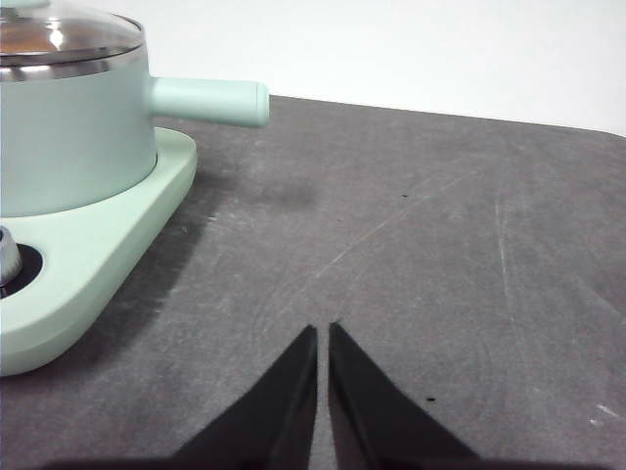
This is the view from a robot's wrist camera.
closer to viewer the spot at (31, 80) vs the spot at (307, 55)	spot at (31, 80)
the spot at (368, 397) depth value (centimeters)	8.3
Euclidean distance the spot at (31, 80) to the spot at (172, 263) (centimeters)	14.7
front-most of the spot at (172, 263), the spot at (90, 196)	spot at (90, 196)
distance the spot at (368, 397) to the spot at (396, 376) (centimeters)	19.0
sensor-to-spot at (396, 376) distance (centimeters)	26.1
